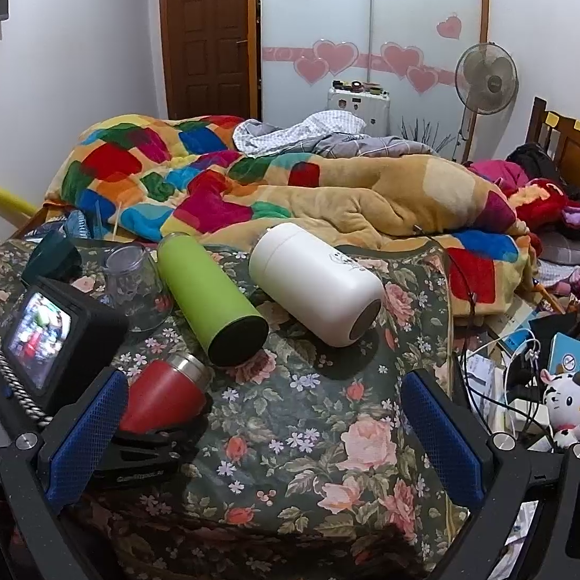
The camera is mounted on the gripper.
If sunlight bounced off a mirror at the green bottle at (232, 331) and landed on the white flask, which way in the frame would the reflected light travel, left or right?

right

In a per-half count of items, which half's total, left or right, does the red cup not add to?

right

Does nudging the red cup on its right side, as the camera sees it, move it closer or farther, relative to the white flask?

farther

If you convert top-origin pixel y to y-up coordinates using y' = height - y, which has the smaller y', the red cup or the white flask?

the red cup

